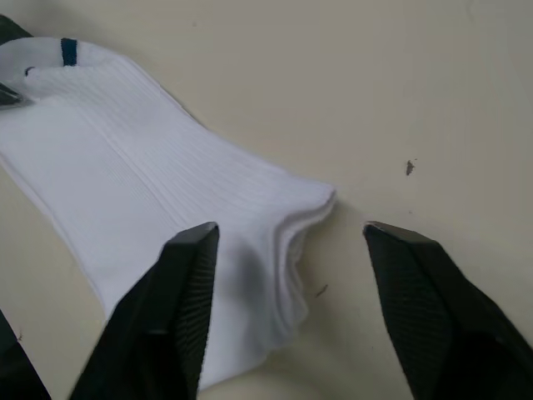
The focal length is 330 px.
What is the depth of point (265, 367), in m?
0.104
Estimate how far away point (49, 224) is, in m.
0.155
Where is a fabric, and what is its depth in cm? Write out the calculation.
Position in the image: (104, 152)
Endpoints: (90, 281), (193, 118)
Size in pixels = √((193 - 90)² + (281 - 118)²) = 193 px
Actual size ≈ 8.9 cm
Distance from the camera = focal length · actual size / size in pixels = 330 · 8.9 / 193 = 15.2 cm
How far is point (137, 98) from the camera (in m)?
0.165
